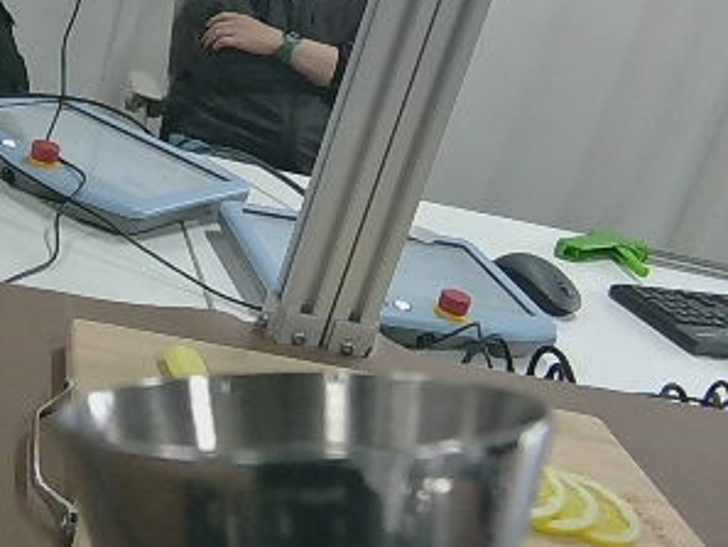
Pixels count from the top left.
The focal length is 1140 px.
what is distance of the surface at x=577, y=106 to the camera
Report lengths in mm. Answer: 2939
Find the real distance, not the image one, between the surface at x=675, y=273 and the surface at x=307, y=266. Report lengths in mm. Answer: 947
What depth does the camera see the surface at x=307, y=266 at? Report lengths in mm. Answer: 681
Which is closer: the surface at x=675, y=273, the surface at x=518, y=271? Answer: surface at x=518, y=271
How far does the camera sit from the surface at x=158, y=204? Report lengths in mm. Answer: 1083
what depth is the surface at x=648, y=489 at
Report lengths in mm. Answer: 656
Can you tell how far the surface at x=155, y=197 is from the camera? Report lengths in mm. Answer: 1095
